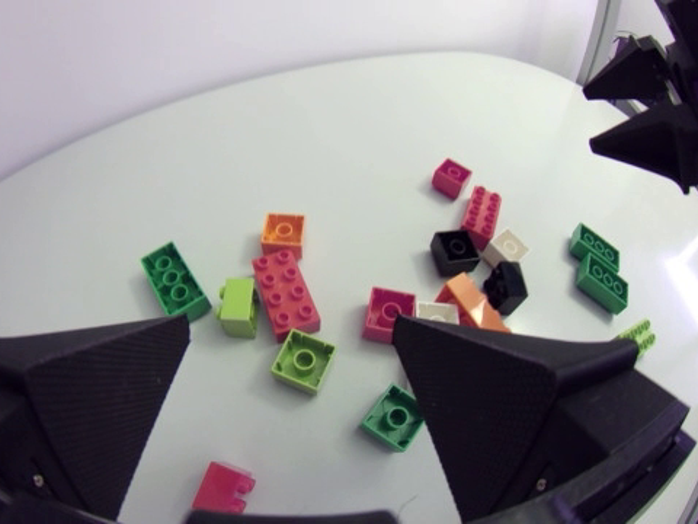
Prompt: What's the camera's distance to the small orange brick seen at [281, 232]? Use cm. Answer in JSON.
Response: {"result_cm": 25.9}

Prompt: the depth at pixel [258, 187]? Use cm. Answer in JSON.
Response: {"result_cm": 31.0}

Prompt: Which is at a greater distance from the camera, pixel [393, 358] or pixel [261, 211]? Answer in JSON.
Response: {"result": "pixel [261, 211]"}

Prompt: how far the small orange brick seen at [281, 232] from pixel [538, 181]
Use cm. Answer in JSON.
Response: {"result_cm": 32.2}

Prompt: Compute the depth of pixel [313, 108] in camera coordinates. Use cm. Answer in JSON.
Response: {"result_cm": 40.6}

